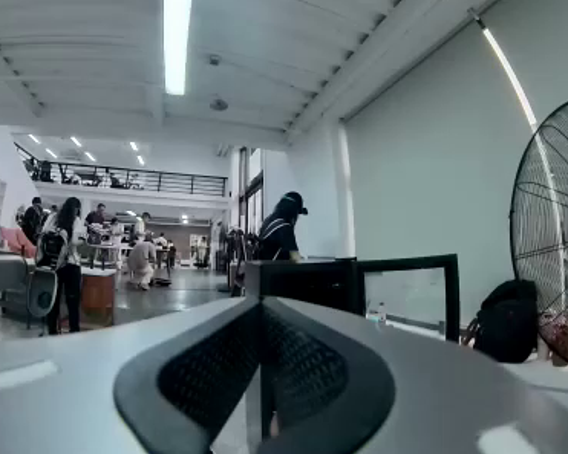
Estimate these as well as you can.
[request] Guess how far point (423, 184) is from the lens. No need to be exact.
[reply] 1.6 meters.
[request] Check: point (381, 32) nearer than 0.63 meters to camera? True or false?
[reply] False.
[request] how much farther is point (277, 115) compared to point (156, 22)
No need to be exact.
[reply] 1.6 meters.
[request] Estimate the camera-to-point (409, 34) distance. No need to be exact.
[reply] 1.3 meters.
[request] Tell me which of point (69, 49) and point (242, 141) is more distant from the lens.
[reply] Point (242, 141).
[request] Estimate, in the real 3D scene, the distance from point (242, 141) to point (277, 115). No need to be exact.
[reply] 0.6 meters.
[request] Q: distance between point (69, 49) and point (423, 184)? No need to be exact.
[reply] 3.4 meters.
